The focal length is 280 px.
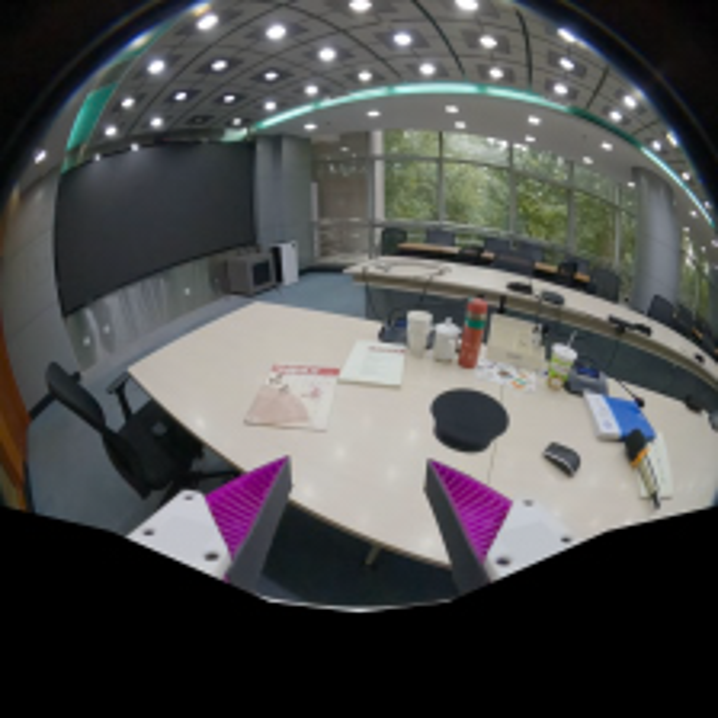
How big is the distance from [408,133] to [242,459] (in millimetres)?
5836

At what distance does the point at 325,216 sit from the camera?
5375 mm

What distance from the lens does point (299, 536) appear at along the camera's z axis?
3.469 ft

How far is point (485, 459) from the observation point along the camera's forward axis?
0.54 metres

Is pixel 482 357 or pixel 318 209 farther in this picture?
pixel 318 209

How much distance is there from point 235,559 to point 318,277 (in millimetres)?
5403

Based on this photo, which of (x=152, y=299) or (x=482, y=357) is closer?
(x=482, y=357)

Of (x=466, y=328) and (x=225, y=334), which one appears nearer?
(x=466, y=328)

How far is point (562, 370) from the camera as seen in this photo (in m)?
0.69

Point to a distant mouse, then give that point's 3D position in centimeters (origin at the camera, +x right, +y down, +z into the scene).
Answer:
(565, 459), at (46.4, 22.9, 46.8)

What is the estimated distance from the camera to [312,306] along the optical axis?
3.64m

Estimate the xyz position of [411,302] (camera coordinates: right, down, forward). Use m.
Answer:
(0.457, -0.482, 2.389)

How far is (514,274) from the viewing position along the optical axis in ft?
7.89

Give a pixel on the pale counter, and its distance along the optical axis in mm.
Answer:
(322,450), 585 mm

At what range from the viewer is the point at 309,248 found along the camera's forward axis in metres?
5.33

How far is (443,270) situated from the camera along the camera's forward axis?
7.277 feet

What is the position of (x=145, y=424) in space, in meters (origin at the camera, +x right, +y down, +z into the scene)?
(-1.026, 0.320, 1.021)

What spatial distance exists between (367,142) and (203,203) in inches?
128.23

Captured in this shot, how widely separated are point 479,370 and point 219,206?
464.8 cm
